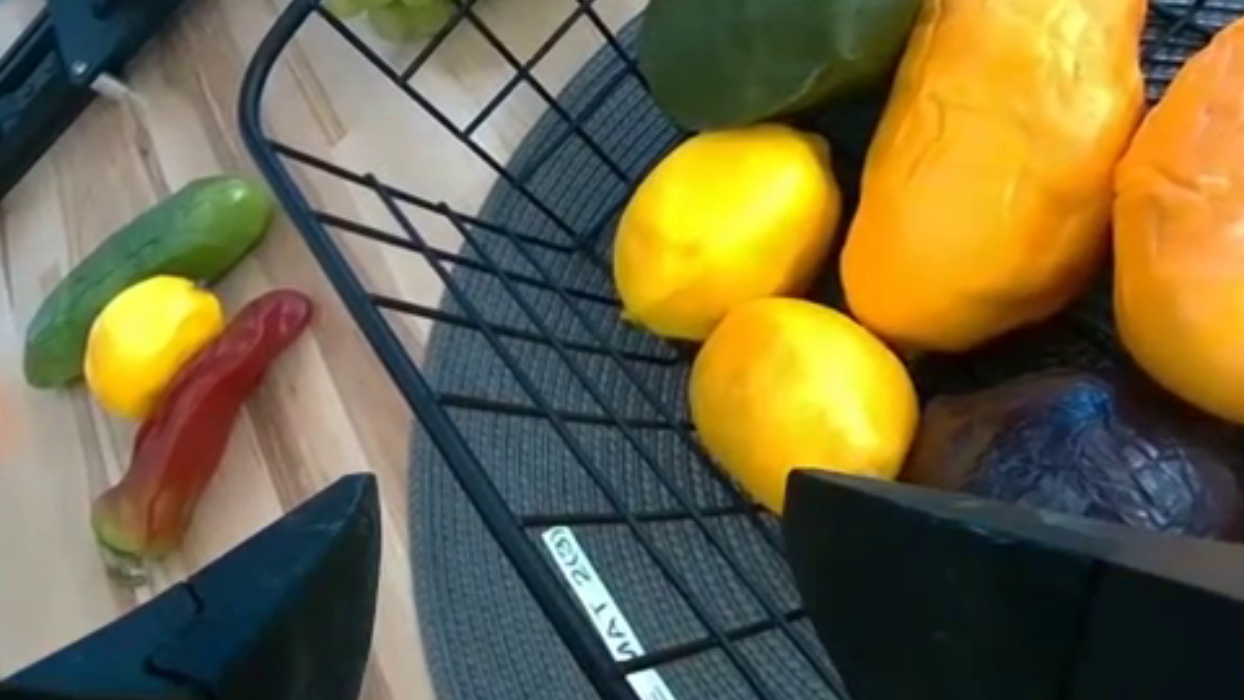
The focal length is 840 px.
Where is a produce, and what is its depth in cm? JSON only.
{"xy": [1221, 167], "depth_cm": 14.8}
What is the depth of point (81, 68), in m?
0.449
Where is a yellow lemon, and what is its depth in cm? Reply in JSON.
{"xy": [732, 213], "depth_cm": 21.8}
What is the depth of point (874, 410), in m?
0.185
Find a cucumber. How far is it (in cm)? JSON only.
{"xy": [200, 229], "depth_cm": 35.4}
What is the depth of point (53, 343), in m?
0.389
